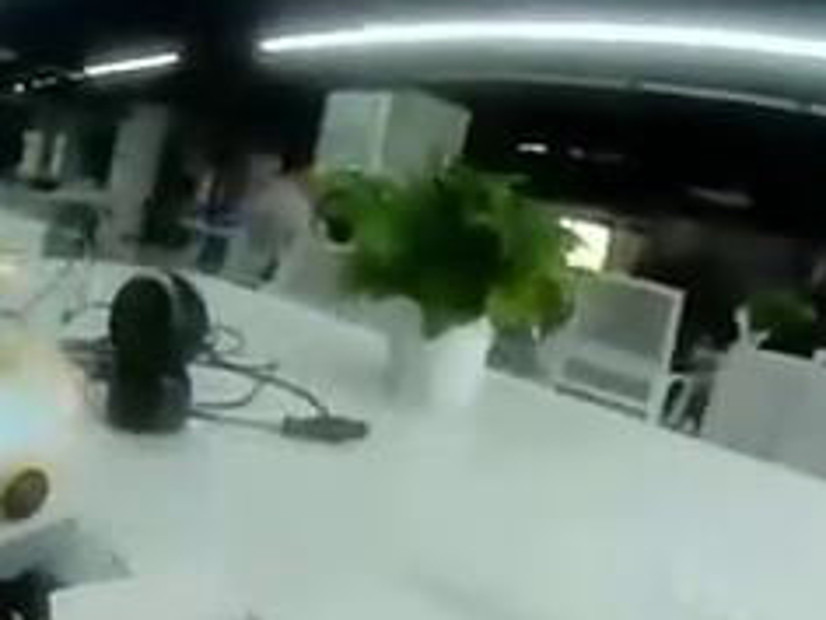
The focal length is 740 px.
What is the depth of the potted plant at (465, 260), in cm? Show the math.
Physical size ~ 24.6 cm
Endpoints: (377, 300), (556, 220)
Size in pixels = sqrt((556 - 377)**2 + (300 - 220)**2) = 196 px
Depth = focal length * physical size / size in pixels = 740 * 24.6 / 196 = 92.9 cm
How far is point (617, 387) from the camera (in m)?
2.882
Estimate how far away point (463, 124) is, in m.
4.953
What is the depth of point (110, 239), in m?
4.723
